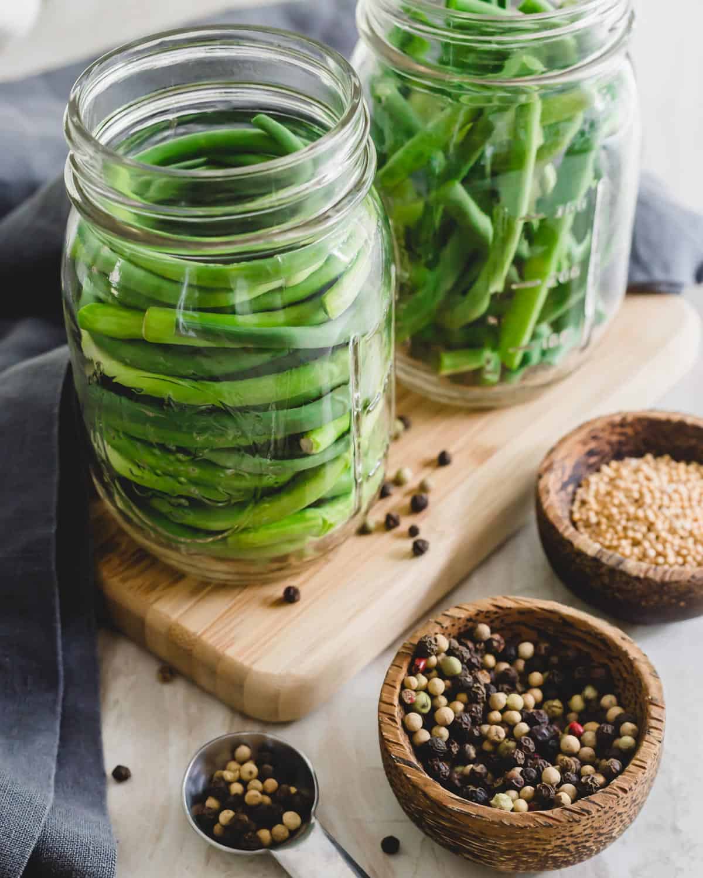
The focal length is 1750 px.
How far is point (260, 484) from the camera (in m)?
0.495
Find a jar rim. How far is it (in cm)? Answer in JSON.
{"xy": [214, 40], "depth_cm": 49.5}
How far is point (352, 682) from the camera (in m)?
0.528
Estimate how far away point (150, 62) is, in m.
0.492
